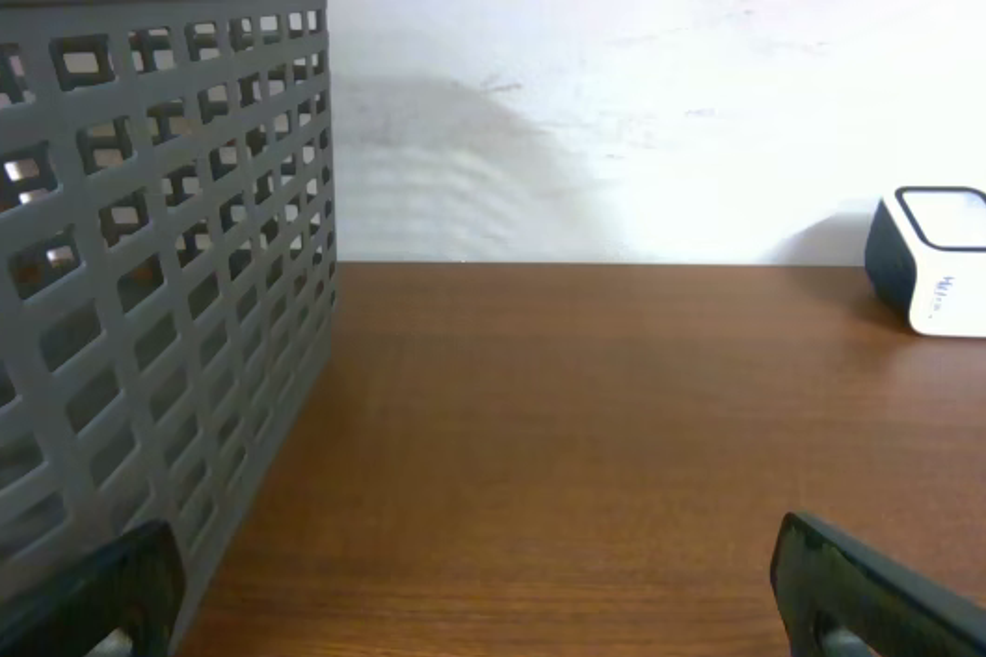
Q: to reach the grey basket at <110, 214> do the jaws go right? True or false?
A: False
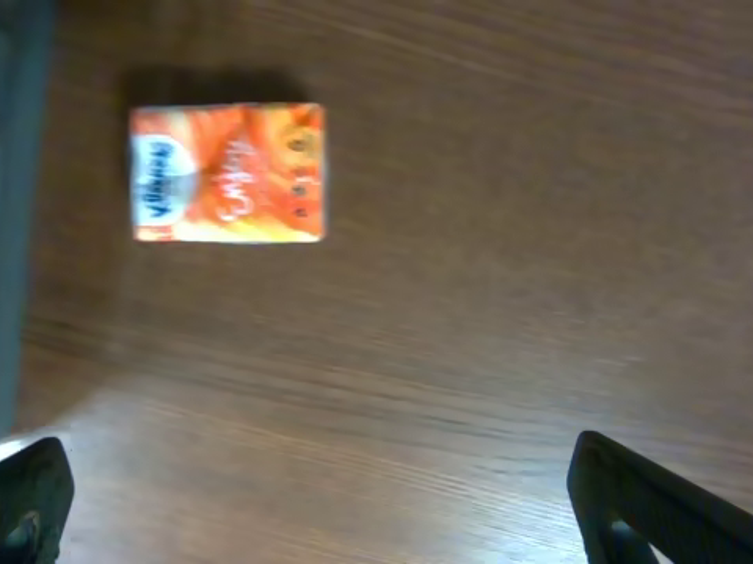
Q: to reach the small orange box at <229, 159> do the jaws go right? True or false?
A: False
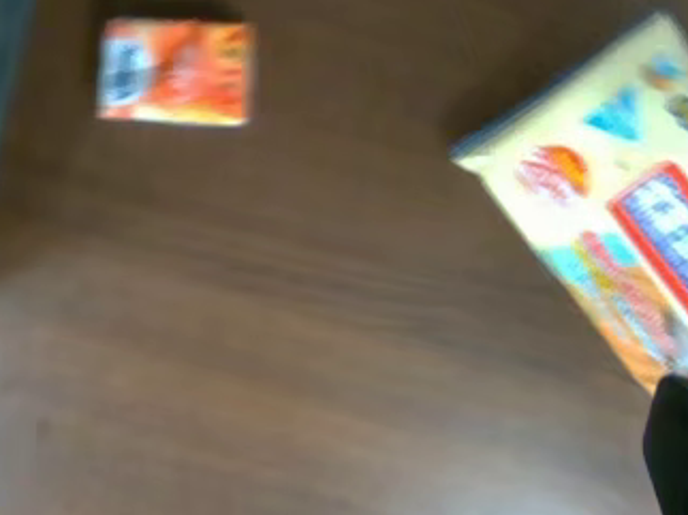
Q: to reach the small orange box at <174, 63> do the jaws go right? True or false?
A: False
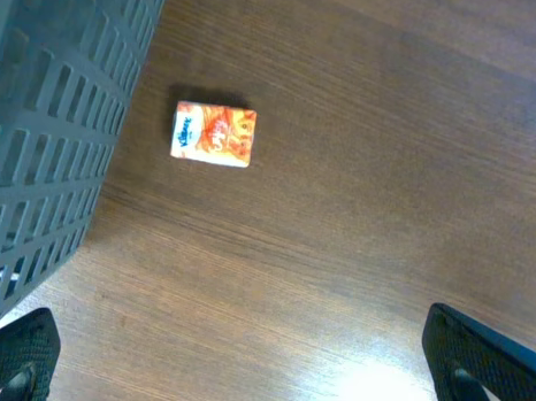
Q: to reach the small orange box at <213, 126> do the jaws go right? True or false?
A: False
